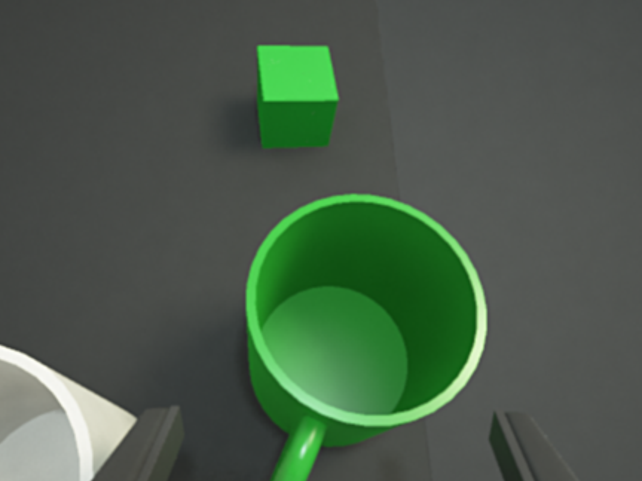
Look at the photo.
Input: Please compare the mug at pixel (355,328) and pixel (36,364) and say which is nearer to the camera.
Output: Pixel (36,364).
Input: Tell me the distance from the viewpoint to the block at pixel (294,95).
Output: 28.0 centimeters.
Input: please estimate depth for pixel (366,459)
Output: 23.3 centimeters.
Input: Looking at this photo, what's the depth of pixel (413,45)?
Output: 150.5 centimeters.
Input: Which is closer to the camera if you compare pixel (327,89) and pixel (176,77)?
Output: Pixel (327,89).
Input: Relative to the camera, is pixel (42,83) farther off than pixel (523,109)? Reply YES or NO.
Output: NO.
